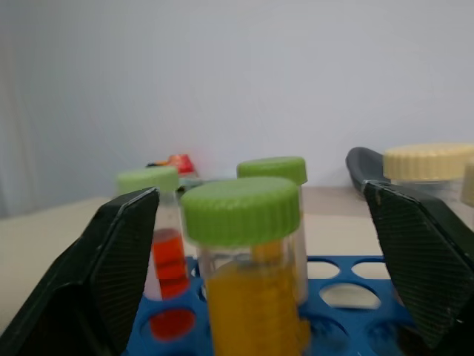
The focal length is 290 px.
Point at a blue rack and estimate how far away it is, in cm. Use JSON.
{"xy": [341, 331], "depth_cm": 12.7}
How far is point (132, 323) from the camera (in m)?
0.07
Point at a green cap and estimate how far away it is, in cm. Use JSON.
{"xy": [244, 211], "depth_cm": 7.4}
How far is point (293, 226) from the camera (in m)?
0.08
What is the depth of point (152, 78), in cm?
80.1
